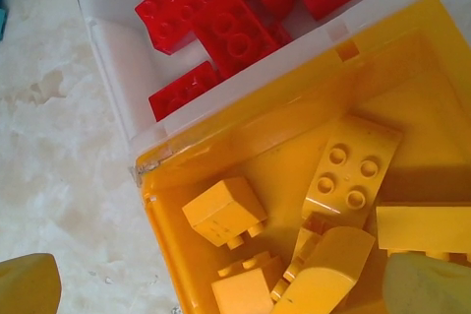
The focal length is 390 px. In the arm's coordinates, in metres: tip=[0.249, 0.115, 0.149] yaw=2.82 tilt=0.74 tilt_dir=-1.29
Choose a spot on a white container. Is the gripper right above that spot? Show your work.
White container: pixel (112, 53)
Where the gripper would land: (324, 225)
Error right in the image ≈ -0.127 m
Error up in the image ≈ 0.103 m
Image right, in the arm's axes = (cos(yaw), sin(yaw)) = (cos(2.82), sin(2.82)) = (-0.949, 0.316)
Image up, in the arm's axes = (-sin(yaw), cos(yaw)) = (-0.316, -0.949)
Move = error right × image right + error up × image up = -0.127 × (-0.949, 0.316) + 0.103 × (-0.316, -0.949) = (0.088, -0.138) m
Target = tip + move = (0.249, 0.115) + (0.088, -0.138) = (0.337, -0.023) m
Length of the move = √(0.088² + (-0.138)²) = 0.164 m
Lined up (within 0.02 m)? 0.164 ≥ 0.02, so no
